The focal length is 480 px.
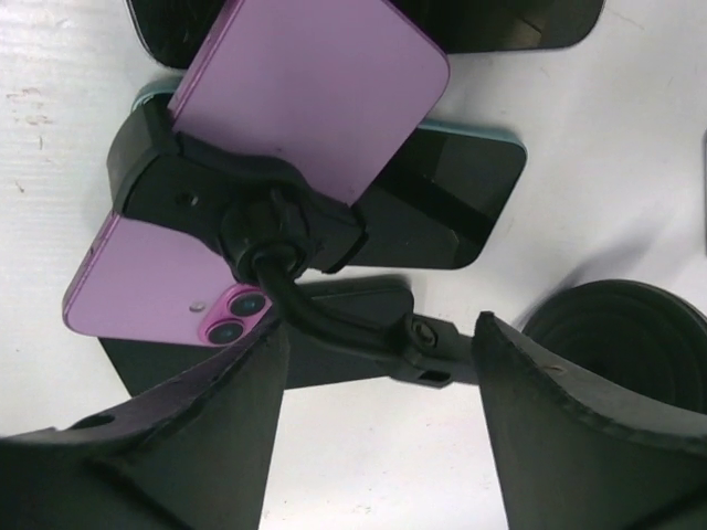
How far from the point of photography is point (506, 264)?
0.799ft

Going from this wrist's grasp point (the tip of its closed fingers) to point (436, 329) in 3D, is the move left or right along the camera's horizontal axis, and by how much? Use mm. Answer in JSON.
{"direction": "right", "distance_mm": 19}

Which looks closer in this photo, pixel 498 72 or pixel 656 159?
pixel 498 72

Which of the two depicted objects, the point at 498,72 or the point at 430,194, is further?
the point at 430,194

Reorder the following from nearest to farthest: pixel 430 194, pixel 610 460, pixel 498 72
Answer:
pixel 610 460, pixel 498 72, pixel 430 194

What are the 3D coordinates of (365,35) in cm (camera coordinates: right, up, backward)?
(0.3, 6.3, -13.2)

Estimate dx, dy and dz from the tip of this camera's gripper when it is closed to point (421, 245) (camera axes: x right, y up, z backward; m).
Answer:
(0.023, 0.028, -0.067)

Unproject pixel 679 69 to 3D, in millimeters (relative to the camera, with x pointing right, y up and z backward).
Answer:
(131, 79, -182)

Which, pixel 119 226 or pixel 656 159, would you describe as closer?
pixel 119 226

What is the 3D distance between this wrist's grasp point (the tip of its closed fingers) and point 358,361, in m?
0.123

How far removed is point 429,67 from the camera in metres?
0.147

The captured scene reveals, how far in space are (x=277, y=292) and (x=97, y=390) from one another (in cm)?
18.0

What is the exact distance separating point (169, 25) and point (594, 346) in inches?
8.84

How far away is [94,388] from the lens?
257mm

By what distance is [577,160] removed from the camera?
0.206 m

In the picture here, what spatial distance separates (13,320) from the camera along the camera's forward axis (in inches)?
8.58

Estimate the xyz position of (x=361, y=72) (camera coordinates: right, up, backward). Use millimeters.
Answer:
(3, 56, -140)

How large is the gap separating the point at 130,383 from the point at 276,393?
15.1cm

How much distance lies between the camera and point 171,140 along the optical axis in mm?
127

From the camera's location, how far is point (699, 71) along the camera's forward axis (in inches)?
7.26

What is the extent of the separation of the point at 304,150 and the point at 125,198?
5.3cm

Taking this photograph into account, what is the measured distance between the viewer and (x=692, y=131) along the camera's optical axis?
20.4 cm

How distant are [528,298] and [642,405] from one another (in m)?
0.193

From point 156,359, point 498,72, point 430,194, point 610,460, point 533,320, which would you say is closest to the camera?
point 610,460

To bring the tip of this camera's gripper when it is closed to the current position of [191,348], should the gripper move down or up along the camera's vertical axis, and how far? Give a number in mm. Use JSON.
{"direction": "down", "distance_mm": 22}

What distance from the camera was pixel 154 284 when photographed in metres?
0.168

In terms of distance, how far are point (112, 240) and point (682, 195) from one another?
254 millimetres
